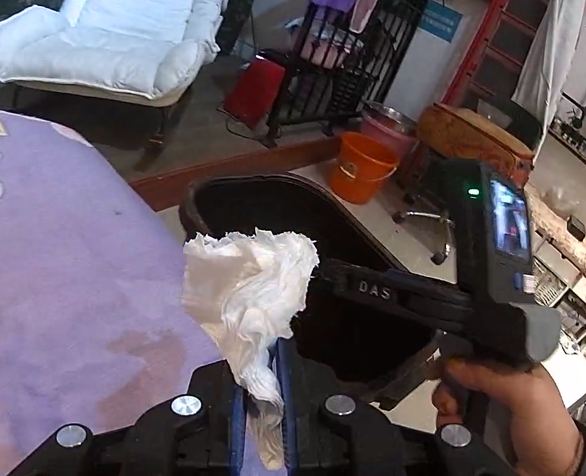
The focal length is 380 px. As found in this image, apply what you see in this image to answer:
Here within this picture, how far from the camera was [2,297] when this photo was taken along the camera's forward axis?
0.573 ft

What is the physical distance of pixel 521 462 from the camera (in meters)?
0.146

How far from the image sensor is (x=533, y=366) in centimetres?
16.5

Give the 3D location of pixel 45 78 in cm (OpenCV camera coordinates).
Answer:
(-73.6, -48.7, 87.3)

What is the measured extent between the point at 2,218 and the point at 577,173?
7.281 feet

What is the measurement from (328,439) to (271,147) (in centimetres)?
159.0

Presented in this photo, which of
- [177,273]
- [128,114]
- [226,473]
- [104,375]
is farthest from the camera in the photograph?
[128,114]

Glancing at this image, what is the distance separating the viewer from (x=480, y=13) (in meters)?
1.637

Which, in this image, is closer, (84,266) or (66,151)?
(84,266)

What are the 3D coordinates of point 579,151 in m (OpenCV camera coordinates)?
(1.514, -0.449, 1.499)

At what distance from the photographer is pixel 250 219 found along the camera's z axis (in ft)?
1.588

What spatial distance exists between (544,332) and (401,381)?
0.151 m

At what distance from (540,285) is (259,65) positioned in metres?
1.768

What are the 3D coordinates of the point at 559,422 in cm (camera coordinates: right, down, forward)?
(14.1, 9.4, 14.1)

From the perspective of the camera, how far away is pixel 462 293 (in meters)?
0.185

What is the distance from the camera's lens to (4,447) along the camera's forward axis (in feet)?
0.369

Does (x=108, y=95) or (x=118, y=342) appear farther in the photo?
(x=108, y=95)

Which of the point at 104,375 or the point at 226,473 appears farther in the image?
the point at 104,375

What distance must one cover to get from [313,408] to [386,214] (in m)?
1.763

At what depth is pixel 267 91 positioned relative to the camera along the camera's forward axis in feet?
5.161

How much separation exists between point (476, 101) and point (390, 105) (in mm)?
625

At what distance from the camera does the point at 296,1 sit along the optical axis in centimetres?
227.8

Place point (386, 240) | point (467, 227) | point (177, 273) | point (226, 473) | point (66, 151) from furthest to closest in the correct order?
point (386, 240)
point (66, 151)
point (177, 273)
point (467, 227)
point (226, 473)
